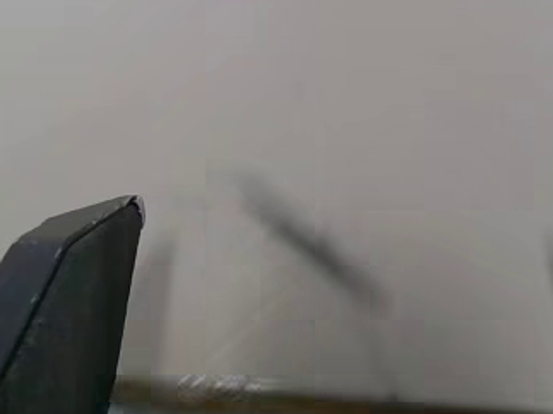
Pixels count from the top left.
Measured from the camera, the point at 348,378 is 11.0 cm away.
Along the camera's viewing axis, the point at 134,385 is 11.0 cm out.
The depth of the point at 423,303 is 11.4 cm.
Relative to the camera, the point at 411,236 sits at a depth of 12.1 cm.
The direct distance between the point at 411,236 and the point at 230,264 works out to 3.3 cm.
